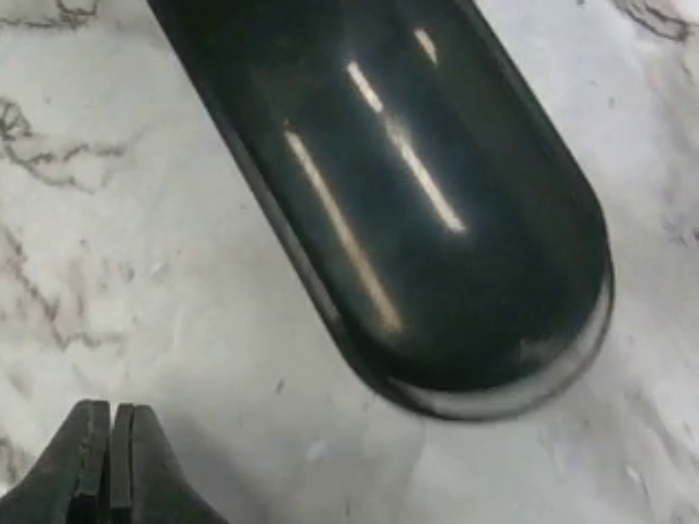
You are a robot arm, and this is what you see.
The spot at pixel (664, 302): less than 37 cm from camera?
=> Yes.
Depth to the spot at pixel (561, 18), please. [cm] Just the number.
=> 15.2
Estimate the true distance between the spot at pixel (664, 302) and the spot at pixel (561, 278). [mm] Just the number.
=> 18
